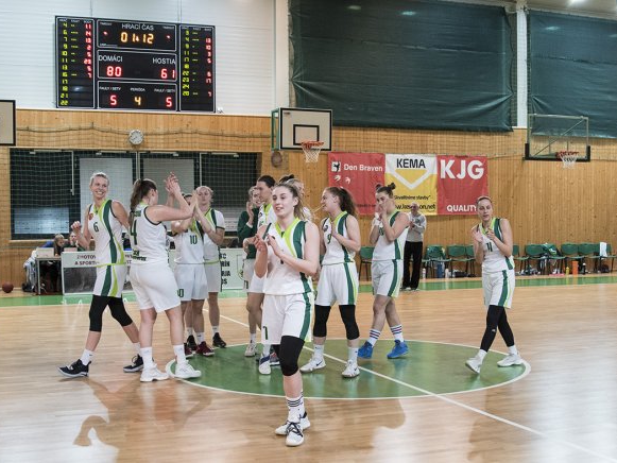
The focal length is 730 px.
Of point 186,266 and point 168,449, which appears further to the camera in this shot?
point 186,266

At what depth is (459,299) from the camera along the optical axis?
46.1 ft

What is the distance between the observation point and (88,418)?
5.67m

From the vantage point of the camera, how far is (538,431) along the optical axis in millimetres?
5318

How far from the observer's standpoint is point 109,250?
707 cm

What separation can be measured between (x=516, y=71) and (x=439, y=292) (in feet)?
27.5

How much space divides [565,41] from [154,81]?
12073mm

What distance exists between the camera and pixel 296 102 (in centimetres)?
1828

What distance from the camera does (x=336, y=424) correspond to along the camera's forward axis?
217 inches

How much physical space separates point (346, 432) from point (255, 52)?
14342 millimetres

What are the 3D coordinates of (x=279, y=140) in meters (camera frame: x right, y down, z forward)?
(-0.67, -2.11, 16.88)

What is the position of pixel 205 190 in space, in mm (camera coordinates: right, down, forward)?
(-1136, -451, 8020)

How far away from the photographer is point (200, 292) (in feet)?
26.0

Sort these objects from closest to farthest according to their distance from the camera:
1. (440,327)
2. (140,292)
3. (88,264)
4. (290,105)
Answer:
(140,292), (440,327), (88,264), (290,105)

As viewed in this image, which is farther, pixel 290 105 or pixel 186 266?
pixel 290 105

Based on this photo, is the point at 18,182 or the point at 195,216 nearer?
the point at 195,216

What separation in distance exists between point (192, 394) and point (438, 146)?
1468cm

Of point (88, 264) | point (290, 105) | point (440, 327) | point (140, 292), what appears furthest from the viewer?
point (290, 105)

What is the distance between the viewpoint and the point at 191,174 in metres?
17.8

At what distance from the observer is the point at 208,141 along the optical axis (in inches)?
691

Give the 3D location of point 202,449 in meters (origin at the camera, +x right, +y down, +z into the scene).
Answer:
(-0.71, 1.47, 4.88)

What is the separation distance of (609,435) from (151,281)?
4026 millimetres

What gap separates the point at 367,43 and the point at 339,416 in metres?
14.9
